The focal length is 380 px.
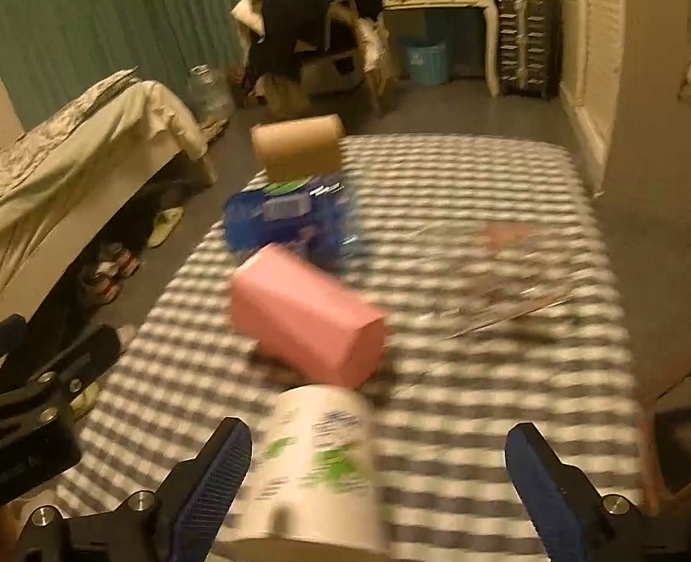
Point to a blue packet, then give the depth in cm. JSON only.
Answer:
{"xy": [287, 216], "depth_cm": 28.6}

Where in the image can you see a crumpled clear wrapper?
(504, 278)

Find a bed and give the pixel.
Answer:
(40,185)

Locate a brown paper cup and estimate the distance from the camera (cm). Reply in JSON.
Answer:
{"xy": [298, 148], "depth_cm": 37.4}

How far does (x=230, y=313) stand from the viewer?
246 mm

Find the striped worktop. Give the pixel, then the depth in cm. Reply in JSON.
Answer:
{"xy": [473, 185], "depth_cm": 36.8}

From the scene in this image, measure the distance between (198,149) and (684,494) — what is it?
187.1cm

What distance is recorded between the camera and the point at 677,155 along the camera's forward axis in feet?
2.659

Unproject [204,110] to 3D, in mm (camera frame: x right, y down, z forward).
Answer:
(-1022, -1235, 2414)

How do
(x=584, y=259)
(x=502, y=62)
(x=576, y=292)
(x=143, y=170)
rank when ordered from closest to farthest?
(x=576, y=292) < (x=584, y=259) < (x=143, y=170) < (x=502, y=62)

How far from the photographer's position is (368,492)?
0.447 ft

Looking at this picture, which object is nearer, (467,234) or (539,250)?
(539,250)

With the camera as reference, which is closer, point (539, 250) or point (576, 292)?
point (576, 292)

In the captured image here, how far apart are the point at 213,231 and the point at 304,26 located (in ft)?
4.355

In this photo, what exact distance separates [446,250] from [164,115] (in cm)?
148.5

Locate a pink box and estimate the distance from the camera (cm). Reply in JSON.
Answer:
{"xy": [306, 318], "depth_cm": 21.1}

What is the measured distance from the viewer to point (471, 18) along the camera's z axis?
6.079 ft

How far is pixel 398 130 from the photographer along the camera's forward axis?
172.9 centimetres

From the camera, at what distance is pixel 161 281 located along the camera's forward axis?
124.8cm

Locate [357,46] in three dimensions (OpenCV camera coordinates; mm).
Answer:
(31, -1145, 1604)

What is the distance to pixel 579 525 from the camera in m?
0.055

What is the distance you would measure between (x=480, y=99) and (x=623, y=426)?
7.125 feet

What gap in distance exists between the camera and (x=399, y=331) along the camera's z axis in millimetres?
254
